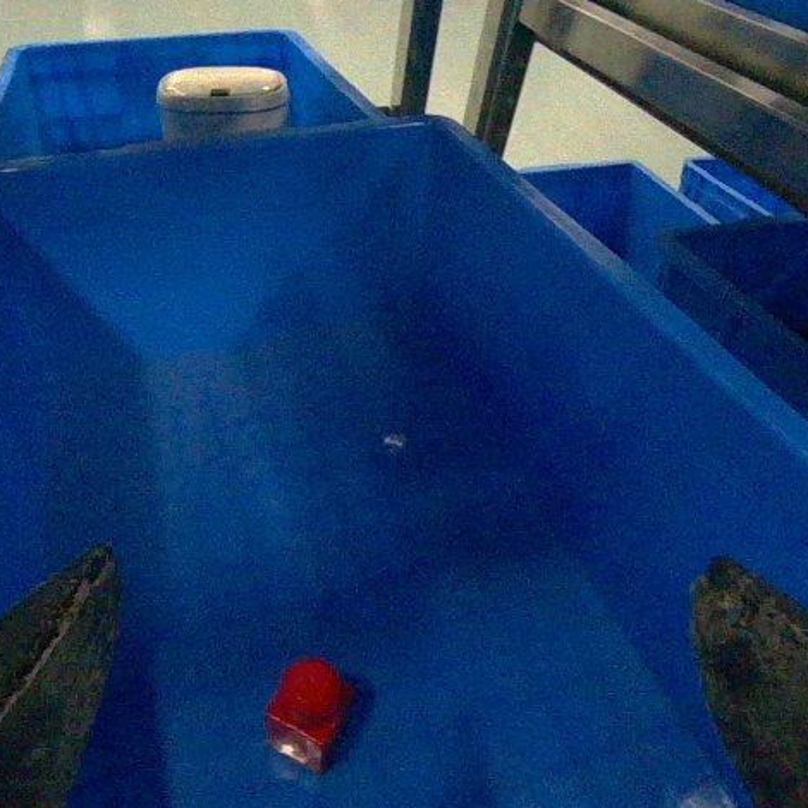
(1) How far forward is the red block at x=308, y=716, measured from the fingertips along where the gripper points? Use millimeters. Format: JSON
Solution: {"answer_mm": 115}
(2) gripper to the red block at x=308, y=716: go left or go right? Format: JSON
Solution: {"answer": "left"}
